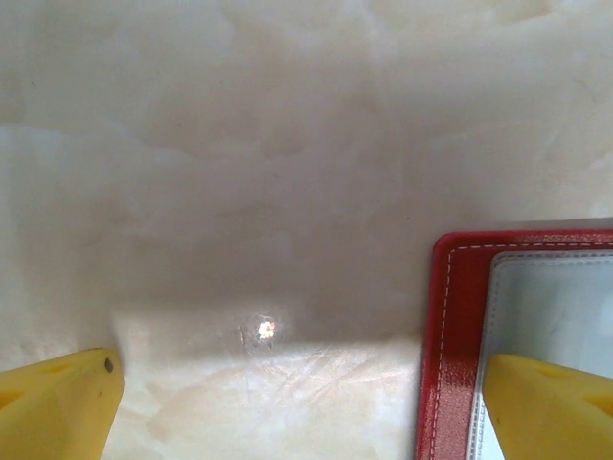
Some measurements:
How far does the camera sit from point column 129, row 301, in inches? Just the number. 3.6
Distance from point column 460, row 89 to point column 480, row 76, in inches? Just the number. 0.2
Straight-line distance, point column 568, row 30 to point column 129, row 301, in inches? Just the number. 4.5
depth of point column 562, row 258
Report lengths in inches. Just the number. 3.6
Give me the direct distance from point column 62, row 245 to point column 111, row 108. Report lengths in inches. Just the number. 1.3
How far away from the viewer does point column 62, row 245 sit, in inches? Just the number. 3.4
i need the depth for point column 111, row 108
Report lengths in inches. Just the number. 3.1
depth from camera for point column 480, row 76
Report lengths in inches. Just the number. 3.1
